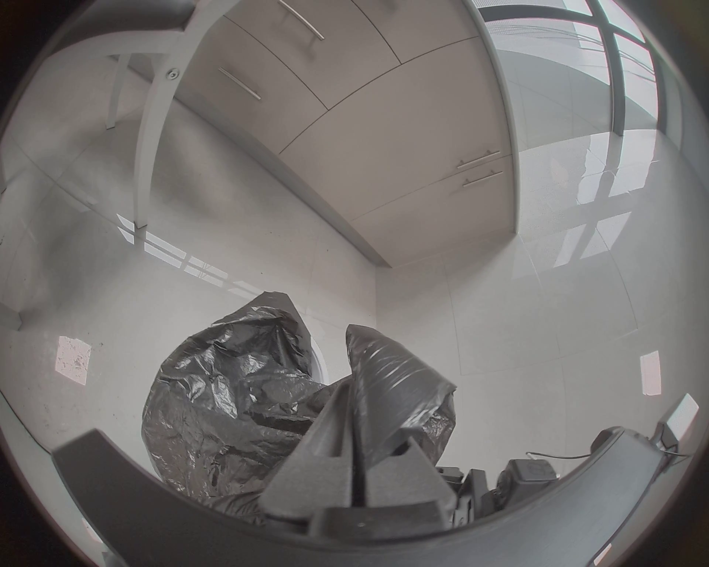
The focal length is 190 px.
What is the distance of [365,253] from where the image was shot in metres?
1.077

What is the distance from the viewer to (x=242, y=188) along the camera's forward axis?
523mm

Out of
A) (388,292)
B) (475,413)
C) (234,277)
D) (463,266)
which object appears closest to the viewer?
(234,277)

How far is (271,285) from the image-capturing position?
0.547m

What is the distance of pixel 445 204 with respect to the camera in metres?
0.660

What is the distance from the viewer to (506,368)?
0.561m

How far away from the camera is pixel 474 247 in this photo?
819 millimetres

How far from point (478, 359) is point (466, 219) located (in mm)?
570

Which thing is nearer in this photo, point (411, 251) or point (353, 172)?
point (353, 172)

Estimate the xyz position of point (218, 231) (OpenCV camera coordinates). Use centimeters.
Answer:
(-36.4, -14.2, 43.9)

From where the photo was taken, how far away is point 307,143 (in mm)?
496

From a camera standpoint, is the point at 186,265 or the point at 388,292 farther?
the point at 388,292

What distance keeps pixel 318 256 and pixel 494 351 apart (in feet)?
2.599

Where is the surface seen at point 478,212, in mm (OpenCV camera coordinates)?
(503, -293, 666)

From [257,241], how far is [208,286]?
0.209 metres

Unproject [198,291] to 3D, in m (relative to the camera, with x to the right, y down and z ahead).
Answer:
(-0.362, 0.015, 0.369)

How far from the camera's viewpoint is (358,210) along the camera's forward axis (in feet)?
2.410

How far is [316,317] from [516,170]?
2.890 feet

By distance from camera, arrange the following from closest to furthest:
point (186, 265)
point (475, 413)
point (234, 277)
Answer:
point (186, 265), point (234, 277), point (475, 413)

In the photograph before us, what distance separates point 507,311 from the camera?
637 millimetres

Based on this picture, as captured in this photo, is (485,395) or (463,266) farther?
(463,266)

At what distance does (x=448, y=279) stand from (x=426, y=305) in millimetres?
160

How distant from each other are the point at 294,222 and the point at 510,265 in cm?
91.8
